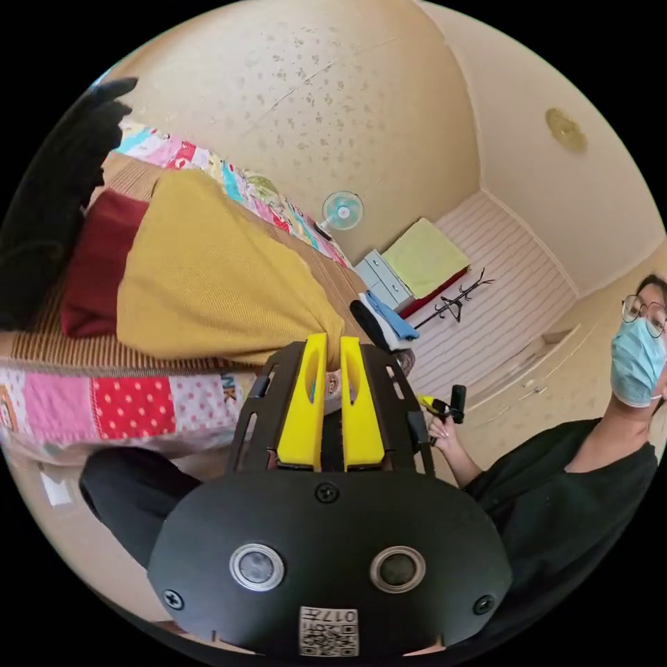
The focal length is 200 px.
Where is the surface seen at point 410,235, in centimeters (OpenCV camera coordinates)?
(103.6, -141.9, 235.8)

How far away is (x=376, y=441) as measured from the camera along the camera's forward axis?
66mm

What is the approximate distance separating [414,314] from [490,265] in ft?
4.33

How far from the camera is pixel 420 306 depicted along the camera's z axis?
251.0cm

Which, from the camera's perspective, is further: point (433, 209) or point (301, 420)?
point (433, 209)

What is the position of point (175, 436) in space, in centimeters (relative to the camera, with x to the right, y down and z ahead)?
(-22.8, 13.8, 20.4)

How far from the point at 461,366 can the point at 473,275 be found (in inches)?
48.66

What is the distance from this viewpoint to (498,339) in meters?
2.04

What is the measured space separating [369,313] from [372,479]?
92.9cm

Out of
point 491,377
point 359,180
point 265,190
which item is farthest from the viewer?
point 491,377

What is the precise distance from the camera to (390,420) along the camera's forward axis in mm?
73

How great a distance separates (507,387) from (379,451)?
1.99 meters

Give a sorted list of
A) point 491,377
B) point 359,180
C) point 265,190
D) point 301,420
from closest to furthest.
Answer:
point 301,420
point 265,190
point 359,180
point 491,377

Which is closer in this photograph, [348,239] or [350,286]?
[350,286]

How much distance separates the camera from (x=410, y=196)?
6.319 feet

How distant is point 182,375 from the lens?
22.1cm

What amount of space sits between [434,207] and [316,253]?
2.30 metres

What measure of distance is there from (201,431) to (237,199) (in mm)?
1017

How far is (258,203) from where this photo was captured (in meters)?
0.96

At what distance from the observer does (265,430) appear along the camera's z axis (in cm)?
6.8

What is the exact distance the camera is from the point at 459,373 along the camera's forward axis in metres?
2.29

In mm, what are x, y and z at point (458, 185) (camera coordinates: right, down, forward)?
(1743, -2187, 1928)

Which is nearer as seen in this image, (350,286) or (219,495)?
(219,495)
